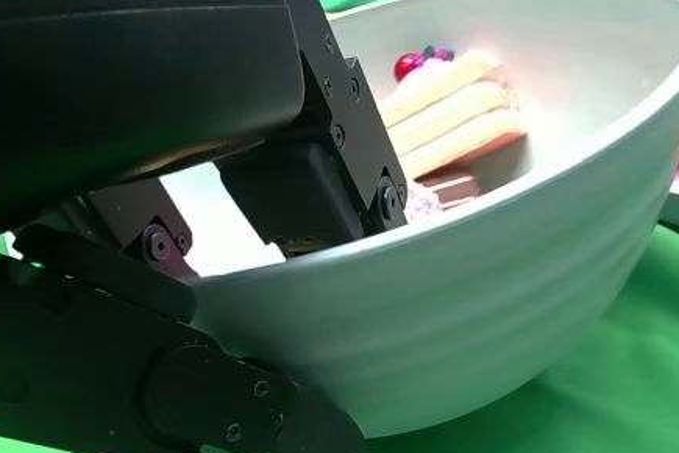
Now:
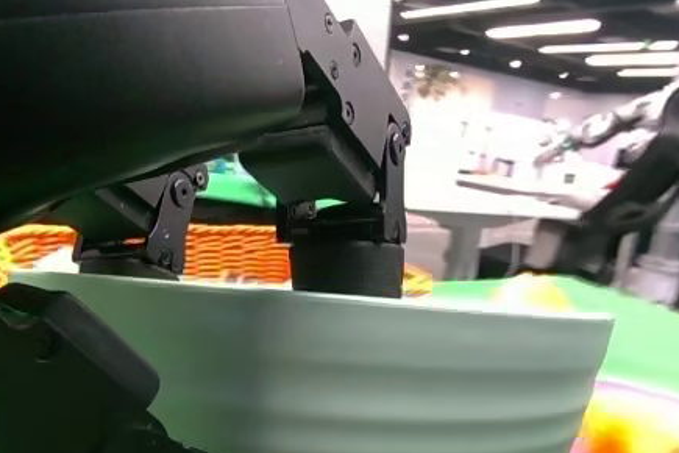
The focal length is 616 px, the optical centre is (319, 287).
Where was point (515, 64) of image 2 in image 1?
out of view
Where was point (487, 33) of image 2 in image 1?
out of view
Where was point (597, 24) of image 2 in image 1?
out of view
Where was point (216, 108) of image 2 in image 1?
on the gripper
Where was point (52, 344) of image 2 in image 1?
on the gripper
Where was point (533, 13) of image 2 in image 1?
out of view
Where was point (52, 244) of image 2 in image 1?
hidden
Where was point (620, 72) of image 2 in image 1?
out of view
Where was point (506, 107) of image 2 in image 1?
out of view
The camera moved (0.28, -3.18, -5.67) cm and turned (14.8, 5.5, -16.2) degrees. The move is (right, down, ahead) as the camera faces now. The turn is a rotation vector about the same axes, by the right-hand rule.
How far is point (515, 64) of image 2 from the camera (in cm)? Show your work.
Same point in image 1: out of view, so can't triangulate
Estimated depth ≈ 558.1 cm
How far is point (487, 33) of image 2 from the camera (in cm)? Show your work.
Same point in image 1: out of view, so can't triangulate
Estimated depth ≈ 559.2 cm
